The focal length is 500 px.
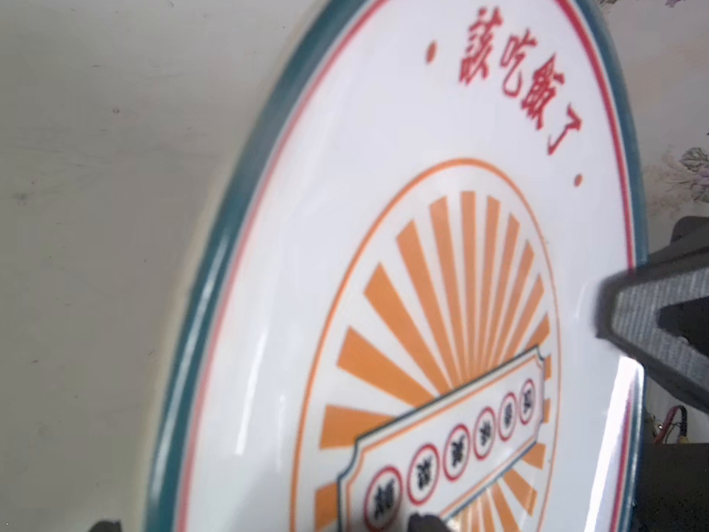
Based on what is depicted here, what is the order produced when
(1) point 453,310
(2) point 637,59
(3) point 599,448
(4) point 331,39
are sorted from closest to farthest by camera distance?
(4) point 331,39 → (1) point 453,310 → (3) point 599,448 → (2) point 637,59

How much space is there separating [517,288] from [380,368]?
0.059m

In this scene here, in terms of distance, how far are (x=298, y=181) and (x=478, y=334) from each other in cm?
7.4

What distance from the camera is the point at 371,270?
84mm

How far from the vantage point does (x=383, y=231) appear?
0.086m

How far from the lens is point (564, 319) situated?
15.7 cm

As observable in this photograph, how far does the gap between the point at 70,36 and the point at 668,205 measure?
673 millimetres

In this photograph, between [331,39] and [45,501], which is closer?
[331,39]

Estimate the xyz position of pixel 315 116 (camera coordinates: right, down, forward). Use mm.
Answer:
(-5, -17, 62)

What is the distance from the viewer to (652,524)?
1.343ft

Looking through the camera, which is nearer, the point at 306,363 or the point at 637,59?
the point at 306,363

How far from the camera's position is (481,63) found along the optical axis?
104 millimetres

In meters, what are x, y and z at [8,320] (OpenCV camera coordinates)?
(-0.108, 0.016, 0.140)

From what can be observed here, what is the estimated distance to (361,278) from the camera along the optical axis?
8.1 centimetres

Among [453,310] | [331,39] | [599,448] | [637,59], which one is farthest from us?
[637,59]

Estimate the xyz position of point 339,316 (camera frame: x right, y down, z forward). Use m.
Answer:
(-0.003, 0.007, 0.076)

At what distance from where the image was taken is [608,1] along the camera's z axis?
61.1 centimetres

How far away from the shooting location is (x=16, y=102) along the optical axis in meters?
0.158

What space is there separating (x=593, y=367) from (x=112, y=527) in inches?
5.83

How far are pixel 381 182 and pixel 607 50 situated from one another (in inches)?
3.70

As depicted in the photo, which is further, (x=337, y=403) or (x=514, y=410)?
(x=514, y=410)

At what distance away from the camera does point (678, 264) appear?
172mm

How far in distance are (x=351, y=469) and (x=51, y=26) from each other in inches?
7.42
